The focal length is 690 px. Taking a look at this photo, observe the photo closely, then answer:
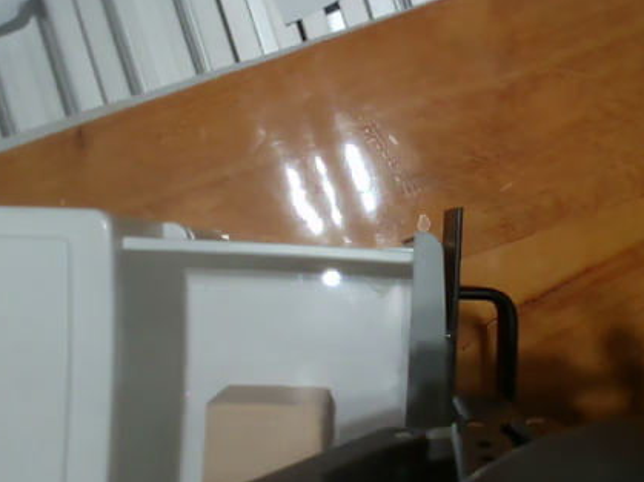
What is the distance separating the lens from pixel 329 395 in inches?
13.18

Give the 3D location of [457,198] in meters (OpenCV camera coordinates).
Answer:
(0.088, -0.028, 0.448)

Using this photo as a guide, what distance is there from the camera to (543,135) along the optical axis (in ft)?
1.459

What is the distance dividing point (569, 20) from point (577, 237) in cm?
14.1

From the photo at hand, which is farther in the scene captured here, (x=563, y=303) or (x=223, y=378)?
(x=563, y=303)

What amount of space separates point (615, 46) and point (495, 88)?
0.081 metres

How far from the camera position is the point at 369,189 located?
17.82 inches

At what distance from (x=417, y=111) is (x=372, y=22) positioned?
0.216 feet

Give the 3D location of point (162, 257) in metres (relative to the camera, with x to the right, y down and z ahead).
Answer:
(-0.066, 0.007, 0.291)

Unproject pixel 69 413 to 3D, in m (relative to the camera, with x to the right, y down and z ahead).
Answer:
(-0.090, 0.062, 0.256)

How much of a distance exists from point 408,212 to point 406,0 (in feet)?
0.456

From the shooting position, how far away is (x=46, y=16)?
47.8cm

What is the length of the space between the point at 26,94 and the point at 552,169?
0.350 metres

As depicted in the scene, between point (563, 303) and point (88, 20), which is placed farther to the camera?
point (88, 20)

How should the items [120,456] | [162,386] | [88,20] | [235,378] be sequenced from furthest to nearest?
[88,20] → [235,378] → [162,386] → [120,456]

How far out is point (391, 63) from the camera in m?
0.454

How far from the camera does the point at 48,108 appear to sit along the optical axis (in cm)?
47.6

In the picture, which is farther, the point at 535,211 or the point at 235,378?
the point at 535,211

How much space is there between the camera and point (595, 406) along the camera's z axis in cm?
43.7

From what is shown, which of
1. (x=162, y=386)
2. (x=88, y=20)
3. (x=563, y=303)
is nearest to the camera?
(x=162, y=386)

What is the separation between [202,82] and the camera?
1.525 ft

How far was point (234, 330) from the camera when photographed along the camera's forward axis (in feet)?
1.149

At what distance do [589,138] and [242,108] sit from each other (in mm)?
227
